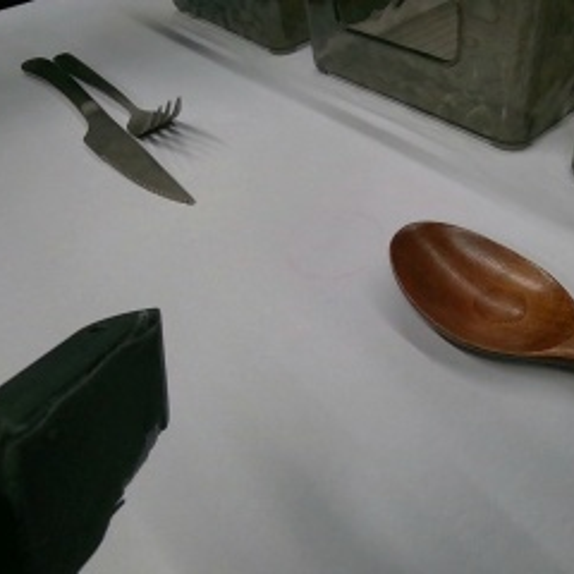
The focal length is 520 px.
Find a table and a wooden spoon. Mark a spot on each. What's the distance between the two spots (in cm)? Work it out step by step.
Table: pixel (417, 407), depth ≈ 15.2 cm
Wooden spoon: pixel (501, 297), depth ≈ 16.1 cm
Offset in the image plane ≈ 4.2 cm
Depth offset = 16.1 - 15.2 = 0.9 cm
Straight-line distance = √(offset in the image plane² + depth offset²) = √(4.2² + 0.9²) = 4.3 cm
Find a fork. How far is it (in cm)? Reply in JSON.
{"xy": [135, 113], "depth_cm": 29.5}
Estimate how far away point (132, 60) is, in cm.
35.4
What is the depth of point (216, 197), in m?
0.236
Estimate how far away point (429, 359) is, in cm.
16.3
